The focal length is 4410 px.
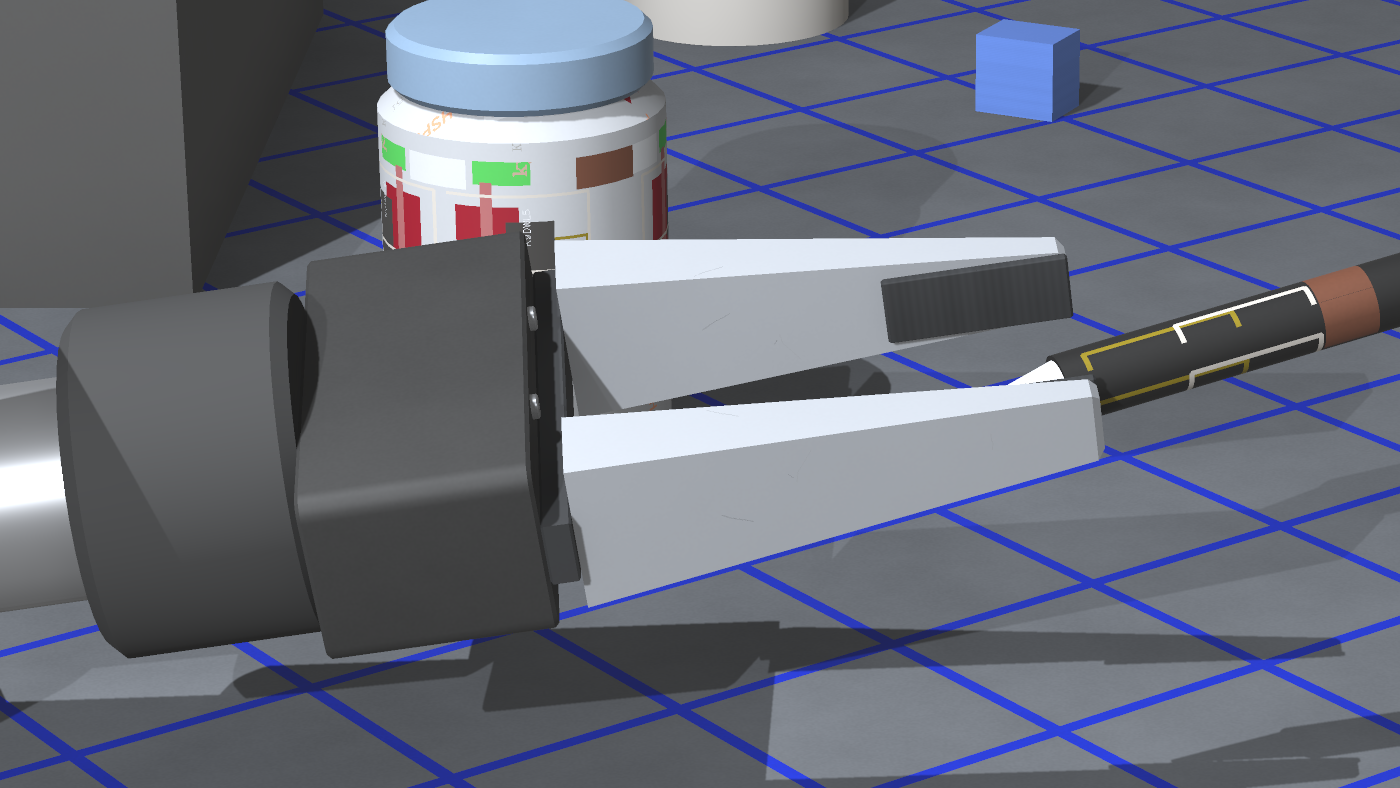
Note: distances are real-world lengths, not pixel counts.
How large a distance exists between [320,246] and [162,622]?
380 mm

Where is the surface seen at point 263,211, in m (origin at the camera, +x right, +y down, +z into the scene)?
(-0.126, -0.053, 1.273)

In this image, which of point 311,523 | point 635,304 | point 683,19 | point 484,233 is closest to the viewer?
point 311,523

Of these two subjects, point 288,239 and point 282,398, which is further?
point 288,239

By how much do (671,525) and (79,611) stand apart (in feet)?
0.648

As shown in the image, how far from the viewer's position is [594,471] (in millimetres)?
846

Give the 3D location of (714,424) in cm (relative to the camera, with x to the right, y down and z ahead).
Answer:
(0.3, 0.6, 85.7)

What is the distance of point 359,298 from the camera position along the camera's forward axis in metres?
0.905

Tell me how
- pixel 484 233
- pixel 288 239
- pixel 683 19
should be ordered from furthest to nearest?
pixel 683 19, pixel 288 239, pixel 484 233

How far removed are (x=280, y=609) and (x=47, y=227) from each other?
1.114 feet

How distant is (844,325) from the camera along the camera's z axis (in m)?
0.912

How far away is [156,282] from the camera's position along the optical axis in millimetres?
1192

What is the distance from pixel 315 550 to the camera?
84.7 centimetres

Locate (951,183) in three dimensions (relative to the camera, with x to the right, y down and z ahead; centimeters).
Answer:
(7.3, -6.2, 128.9)

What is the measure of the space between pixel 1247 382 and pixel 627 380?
0.261 m

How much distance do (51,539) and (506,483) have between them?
0.098 metres

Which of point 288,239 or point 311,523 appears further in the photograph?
point 288,239

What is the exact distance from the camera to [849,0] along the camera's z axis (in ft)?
4.860

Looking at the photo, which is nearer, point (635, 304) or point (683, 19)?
point (635, 304)

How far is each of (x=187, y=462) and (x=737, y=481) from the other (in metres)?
0.107

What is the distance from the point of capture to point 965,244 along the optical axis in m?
0.910

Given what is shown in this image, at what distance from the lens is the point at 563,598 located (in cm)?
100.0

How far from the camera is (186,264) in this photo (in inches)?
46.84
